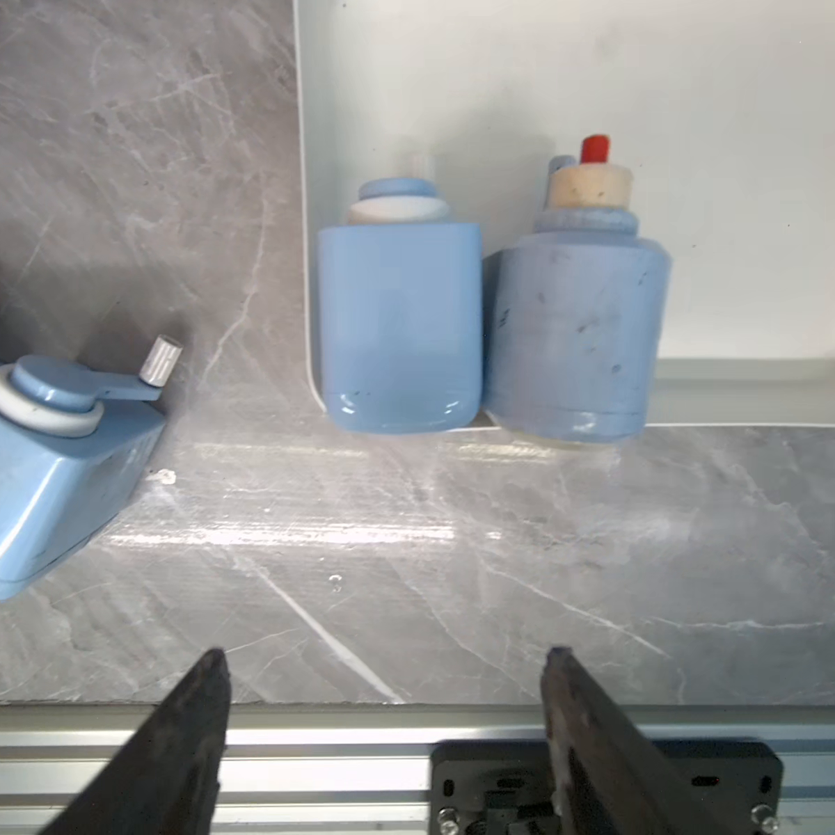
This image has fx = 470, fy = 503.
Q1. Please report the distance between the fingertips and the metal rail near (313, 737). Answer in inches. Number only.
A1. 8.6

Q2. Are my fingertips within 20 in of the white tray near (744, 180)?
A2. Yes.

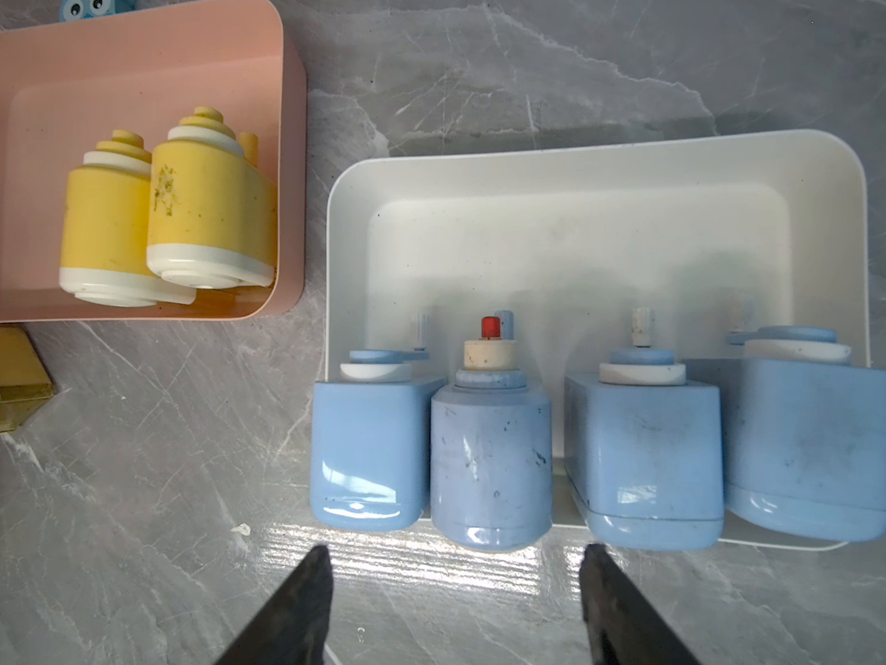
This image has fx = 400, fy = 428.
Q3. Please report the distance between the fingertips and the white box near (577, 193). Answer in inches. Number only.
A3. 8.5

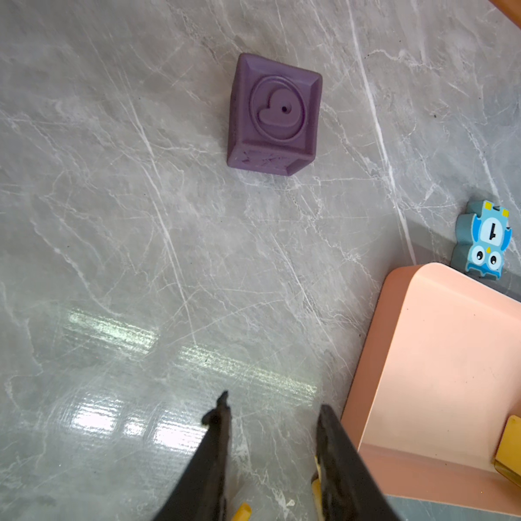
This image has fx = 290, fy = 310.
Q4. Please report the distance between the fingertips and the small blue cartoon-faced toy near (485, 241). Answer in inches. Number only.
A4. 11.5

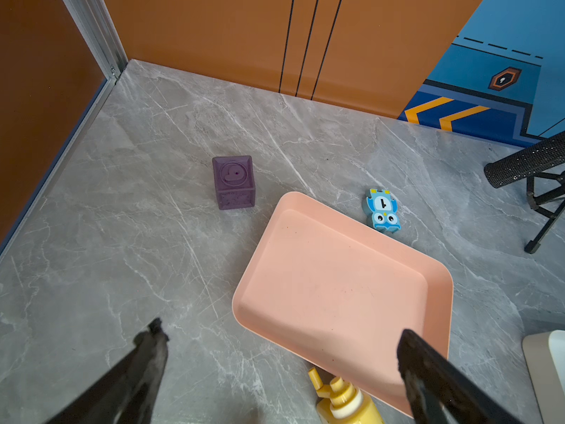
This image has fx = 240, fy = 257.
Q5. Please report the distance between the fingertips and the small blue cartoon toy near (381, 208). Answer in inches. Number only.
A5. 13.3

